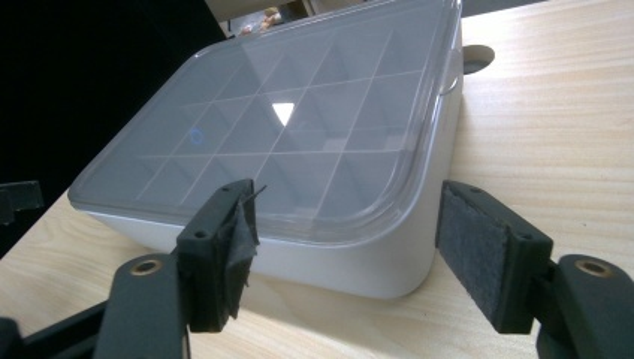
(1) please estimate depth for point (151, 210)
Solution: Point (151, 210) sits about 8.6 in away.
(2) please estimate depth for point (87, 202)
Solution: Point (87, 202) sits about 10.2 in away.
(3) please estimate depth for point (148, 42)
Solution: Point (148, 42) sits about 42.0 in away.
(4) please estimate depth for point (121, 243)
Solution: Point (121, 243) sits about 13.8 in away.
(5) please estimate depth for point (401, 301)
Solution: Point (401, 301) sits about 7.9 in away.
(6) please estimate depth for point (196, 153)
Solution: Point (196, 153) sits about 11.3 in away.
